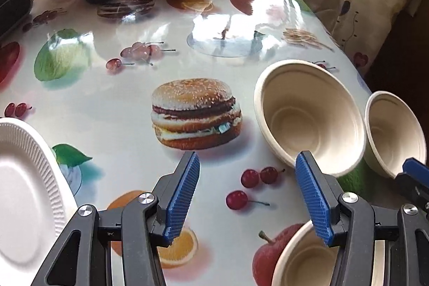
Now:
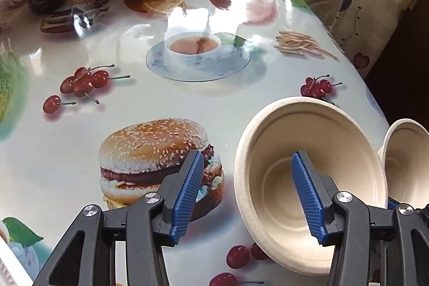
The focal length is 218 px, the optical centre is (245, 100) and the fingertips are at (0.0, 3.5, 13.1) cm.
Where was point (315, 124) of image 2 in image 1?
[311, 83]
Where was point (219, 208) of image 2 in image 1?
[238, 138]
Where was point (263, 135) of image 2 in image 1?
[270, 85]
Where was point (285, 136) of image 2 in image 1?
[287, 90]
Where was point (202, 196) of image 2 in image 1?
[226, 129]
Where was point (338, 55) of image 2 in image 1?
[333, 47]
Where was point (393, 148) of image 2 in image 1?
[379, 119]
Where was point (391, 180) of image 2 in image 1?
[378, 145]
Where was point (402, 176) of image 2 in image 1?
[388, 144]
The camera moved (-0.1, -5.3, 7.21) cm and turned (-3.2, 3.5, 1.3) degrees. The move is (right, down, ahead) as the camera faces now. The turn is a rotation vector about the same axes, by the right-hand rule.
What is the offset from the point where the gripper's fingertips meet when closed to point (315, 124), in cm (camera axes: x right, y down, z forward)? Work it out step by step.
Same point in image 1: (311, 83)
Lens distortion: small
Corrected for the turn = (311, 83) rotated by (3.2, -3.5, -1.3) degrees = (297, 70)
Shift in y = 70 - 124 = -54 px
Pixels from centre = 70 - 100 = -30 px
Depth = (focal length × move down - pixels from centre × move ahead) / shift = (218 × (-5.3) - (-30) × 7.21) / (-54) = (-1155.4 - (-216.3)) / (-54) = -939.1 / (-54) = 17.4 cm
Right of the camera ≈ 5.8 cm
Down from the camera ≈ 2.0 cm
Offset = (right, down, depth) - fingertips = (5.8, 2.0, 17.4) - (0.0, 3.5, 13.1) = (5.8, -1.5, 4.3) cm
Is that point where the fingertips would close? no
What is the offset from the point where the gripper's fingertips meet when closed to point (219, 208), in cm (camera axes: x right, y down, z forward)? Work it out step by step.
Same point in image 1: (238, 138)
Lens distortion: too large to triangulate
Estimated depth ≈ 14.7 cm
Right of the camera ≈ -1.9 cm
Down from the camera ≈ 8.0 cm
Offset = (right, down, depth) - fingertips = (-1.9, 8.0, 14.7) - (0.0, 3.5, 13.1) = (-1.9, 4.5, 1.6) cm
Is that point where the fingertips would close? no
